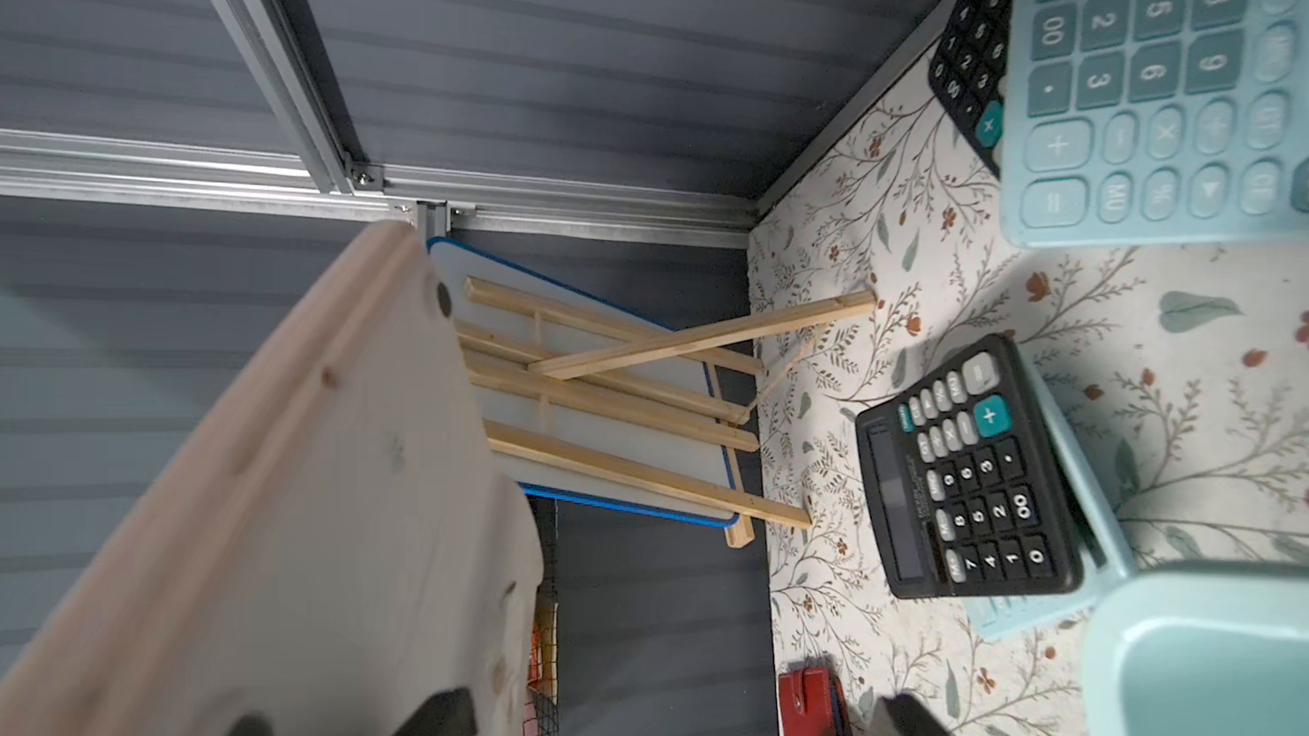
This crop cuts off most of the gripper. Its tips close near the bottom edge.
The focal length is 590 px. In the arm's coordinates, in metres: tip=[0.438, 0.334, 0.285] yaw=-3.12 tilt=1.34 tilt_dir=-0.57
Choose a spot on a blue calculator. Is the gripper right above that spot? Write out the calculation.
Blue calculator: at (1281, 41)
Spot straight below the gripper: (1235, 660)
Error right in the image ≈ -0.032 m (measured in the arm's xy plane; from this camera angle, the point appears right of the landing spot)
Error up in the image ≈ 0.175 m
Image right, in the arm's axes = (cos(yaw), sin(yaw)) = (cos(-3.12), sin(-3.12)) = (-1.000, -0.022)
Image up, in the arm's axes = (-sin(yaw), cos(yaw)) = (0.022, -1.000)
Move = error right × image right + error up × image up = -0.032 × (-1.000, -0.022) + 0.175 × (0.022, -1.000) = (0.036, -0.174) m
Goal = tip + move = (0.438, 0.334) + (0.036, -0.174) = (0.474, 0.160) m
Length of the move = √(0.036² + (-0.174)²) = 0.178 m
Lined up (within 0.02 m)? 0.178 ≥ 0.02, so no
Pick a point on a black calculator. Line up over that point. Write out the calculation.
Black calculator: at (969, 508)
Spot straight below the gripper: (1235, 660)
Error right in the image ≈ -0.175 m
Error up in the image ≈ 0.015 m
Image right, in the arm's axes = (cos(yaw), sin(yaw)) = (cos(-3.12), sin(-3.12)) = (-1.000, -0.022)
Image up, in the arm's axes = (-sin(yaw), cos(yaw)) = (0.022, -1.000)
Move = error right × image right + error up × image up = -0.175 × (-1.000, -0.022) + 0.015 × (0.022, -1.000) = (0.175, -0.011) m
Goal = tip + move = (0.438, 0.334) + (0.175, -0.011) = (0.613, 0.323) m
Length of the move = √(0.175² + (-0.011)²) = 0.175 m
Lined up to begin with (within 0.02 m)? 0.175 ≥ 0.02, so no
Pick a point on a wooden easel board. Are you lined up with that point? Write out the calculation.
Wooden easel board: at (634, 442)
Spot straight below the gripper: (1235, 660)
Error right in the image ≈ -0.404 m
Error up in the image ≈ 0.052 m
Image right, in the arm's axes = (cos(yaw), sin(yaw)) = (cos(-3.12), sin(-3.12)) = (-1.000, -0.022)
Image up, in the arm's axes = (-sin(yaw), cos(yaw)) = (0.022, -1.000)
Move = error right × image right + error up × image up = -0.404 × (-1.000, -0.022) + 0.052 × (0.022, -1.000) = (0.405, -0.043) m
Goal = tip + move = (0.438, 0.334) + (0.405, -0.043) = (0.843, 0.291) m
Length of the move = √(0.405² + (-0.043)²) = 0.407 m
Lined up (within 0.02 m)? 0.407 ≥ 0.02, so no
